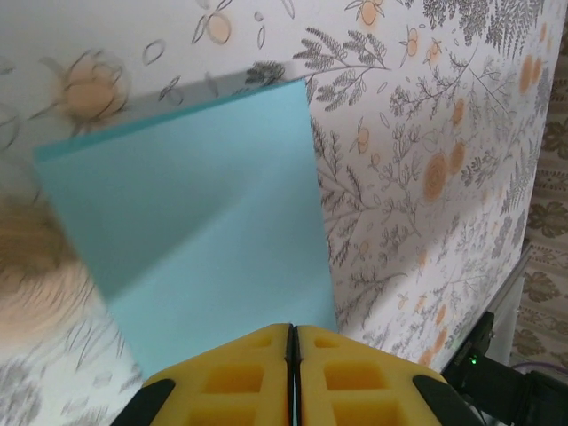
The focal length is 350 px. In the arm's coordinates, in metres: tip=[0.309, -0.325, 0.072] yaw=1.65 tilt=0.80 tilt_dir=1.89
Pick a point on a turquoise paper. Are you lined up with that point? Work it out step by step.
Turquoise paper: pixel (188, 209)
Spot straight below the gripper: (197, 281)
Offset right in the image ≈ -0.001 m
Offset up in the image ≈ 0.028 m
Image right, in the arm's axes = (cos(yaw), sin(yaw)) = (cos(1.65), sin(1.65)) = (-0.079, 0.997)
Image up, in the arm's axes = (-sin(yaw), cos(yaw)) = (-0.997, -0.079)
Move = offset right × image right + offset up × image up = -0.001 × (-0.079, 0.997) + 0.028 × (-0.997, -0.079) = (-0.028, -0.003) m
Goal = tip + move = (0.309, -0.325) + (-0.028, -0.003) = (0.281, -0.328) m
Length of the move = √((-0.028)² + (-0.003)²) = 0.028 m
Lined up (within 0.02 m)? 0.028 ≥ 0.02, so no
